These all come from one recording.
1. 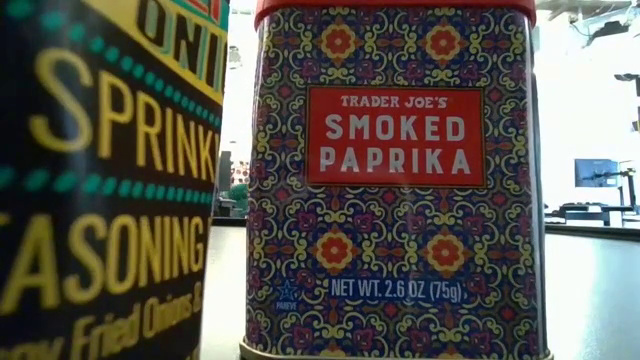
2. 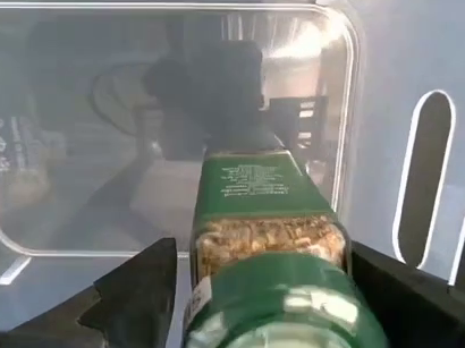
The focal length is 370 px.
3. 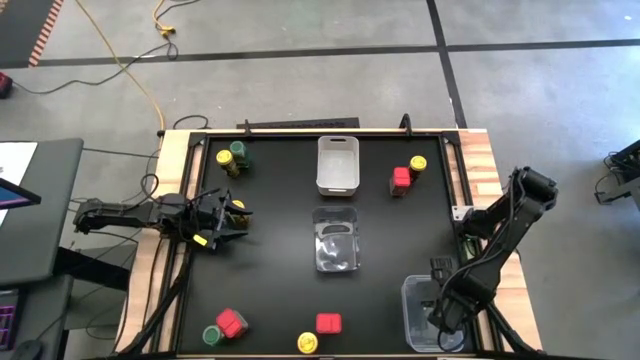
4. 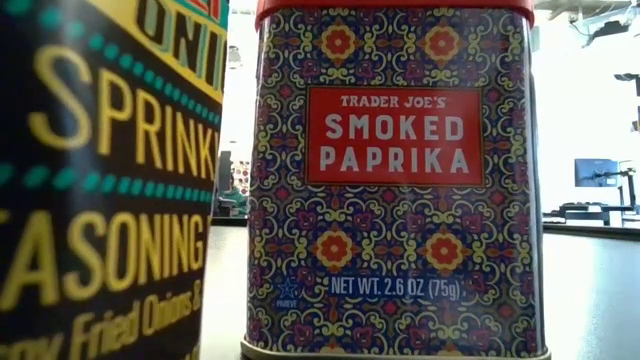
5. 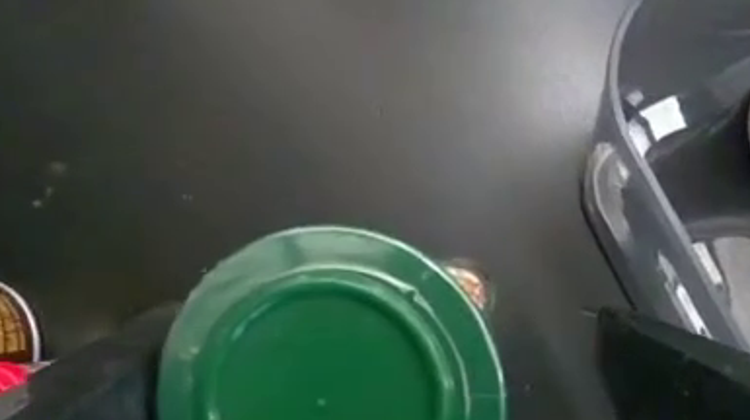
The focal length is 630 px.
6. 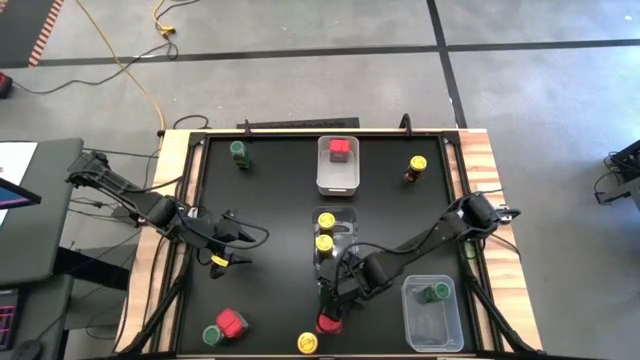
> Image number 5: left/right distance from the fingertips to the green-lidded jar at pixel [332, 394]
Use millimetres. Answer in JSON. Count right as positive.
{"right_mm": -11}
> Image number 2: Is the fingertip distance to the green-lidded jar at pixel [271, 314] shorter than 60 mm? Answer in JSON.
{"answer": true}
